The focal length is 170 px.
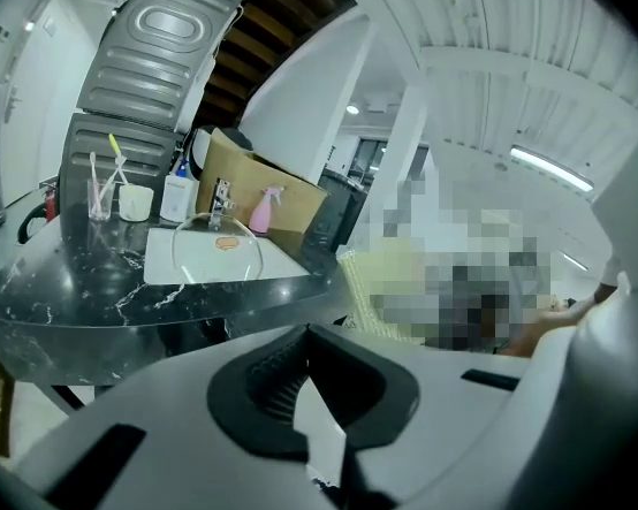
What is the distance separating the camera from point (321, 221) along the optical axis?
156.4 cm

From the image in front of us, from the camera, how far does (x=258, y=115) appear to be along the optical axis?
62.80 inches

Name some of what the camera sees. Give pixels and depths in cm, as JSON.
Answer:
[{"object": "lid", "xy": [219, 251], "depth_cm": 49.9}]

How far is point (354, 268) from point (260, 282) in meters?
0.258

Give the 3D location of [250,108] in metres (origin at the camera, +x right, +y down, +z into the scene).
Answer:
(-0.888, -1.959, 1.753)

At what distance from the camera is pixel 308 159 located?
1.119 metres

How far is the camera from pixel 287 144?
1.255 metres

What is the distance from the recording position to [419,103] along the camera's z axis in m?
1.310

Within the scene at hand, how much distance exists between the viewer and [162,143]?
0.485 metres

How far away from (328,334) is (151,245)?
1.525ft

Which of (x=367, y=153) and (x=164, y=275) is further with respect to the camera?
(x=367, y=153)

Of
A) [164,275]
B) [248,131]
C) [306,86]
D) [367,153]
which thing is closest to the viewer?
[164,275]

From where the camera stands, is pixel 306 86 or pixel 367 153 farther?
pixel 367 153

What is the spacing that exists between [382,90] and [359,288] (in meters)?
5.946

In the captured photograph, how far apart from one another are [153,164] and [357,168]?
264.68 inches

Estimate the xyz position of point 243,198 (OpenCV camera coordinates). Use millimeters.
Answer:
(-311, -232, 653)

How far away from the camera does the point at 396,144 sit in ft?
4.982

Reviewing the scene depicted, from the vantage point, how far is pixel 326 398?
9.2cm
